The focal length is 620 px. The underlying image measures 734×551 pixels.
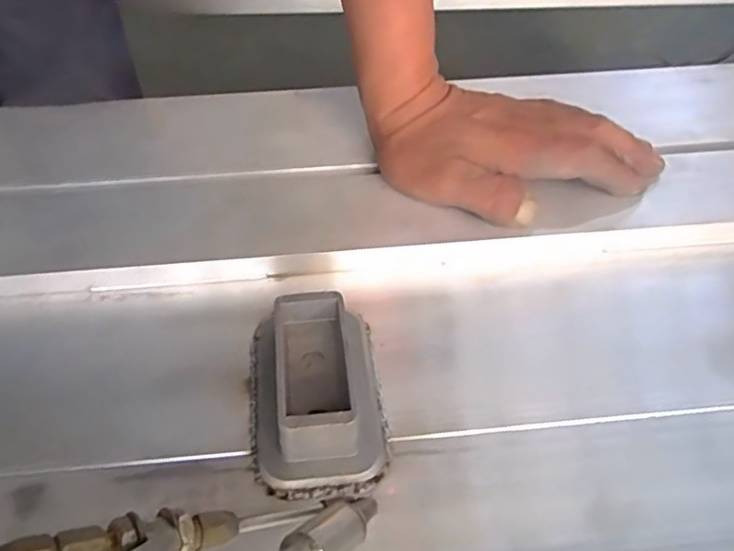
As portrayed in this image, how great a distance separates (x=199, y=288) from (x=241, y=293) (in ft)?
0.077

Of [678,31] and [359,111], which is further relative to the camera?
[678,31]

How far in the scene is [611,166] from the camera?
0.384 meters

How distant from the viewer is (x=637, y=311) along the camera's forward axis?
0.526 m

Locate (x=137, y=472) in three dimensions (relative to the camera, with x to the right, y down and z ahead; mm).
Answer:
(-104, 89, 278)

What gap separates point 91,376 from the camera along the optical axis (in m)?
0.323

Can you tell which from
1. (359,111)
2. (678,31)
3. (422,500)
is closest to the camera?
(422,500)

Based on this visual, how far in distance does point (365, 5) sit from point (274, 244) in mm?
142

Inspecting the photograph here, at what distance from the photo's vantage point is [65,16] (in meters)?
0.416

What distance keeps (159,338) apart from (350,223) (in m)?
0.128

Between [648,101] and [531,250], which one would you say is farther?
[648,101]

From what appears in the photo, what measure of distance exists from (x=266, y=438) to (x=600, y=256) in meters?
0.232

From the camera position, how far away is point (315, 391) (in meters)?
0.310

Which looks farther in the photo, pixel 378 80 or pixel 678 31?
pixel 678 31

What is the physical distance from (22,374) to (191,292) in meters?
0.097

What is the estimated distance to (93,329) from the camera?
0.339 m

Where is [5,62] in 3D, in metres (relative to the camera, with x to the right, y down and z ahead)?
(-0.250, -0.147, 0.421)

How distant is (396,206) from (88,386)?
201 mm

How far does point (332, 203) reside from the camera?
0.390 m

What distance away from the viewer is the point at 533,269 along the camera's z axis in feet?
1.279

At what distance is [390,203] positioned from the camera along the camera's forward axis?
0.384 metres

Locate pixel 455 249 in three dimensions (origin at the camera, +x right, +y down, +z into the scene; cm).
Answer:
(5.2, -1.5, 36.8)

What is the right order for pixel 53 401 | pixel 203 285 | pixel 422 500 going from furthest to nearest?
pixel 203 285, pixel 53 401, pixel 422 500
